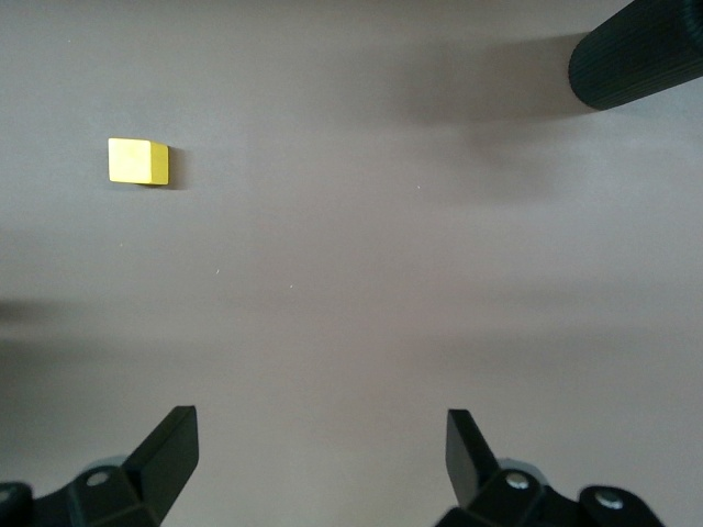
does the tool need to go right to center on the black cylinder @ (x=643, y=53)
Yes
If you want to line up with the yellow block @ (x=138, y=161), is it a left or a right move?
Left
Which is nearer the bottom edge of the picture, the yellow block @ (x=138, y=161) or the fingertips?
The fingertips
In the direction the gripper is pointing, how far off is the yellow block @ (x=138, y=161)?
34.2 centimetres
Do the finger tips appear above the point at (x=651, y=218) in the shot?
No
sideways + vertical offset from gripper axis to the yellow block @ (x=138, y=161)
Left by 23.3 centimetres and up by 14.0 centimetres
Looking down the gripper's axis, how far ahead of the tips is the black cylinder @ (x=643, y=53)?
23.2 centimetres
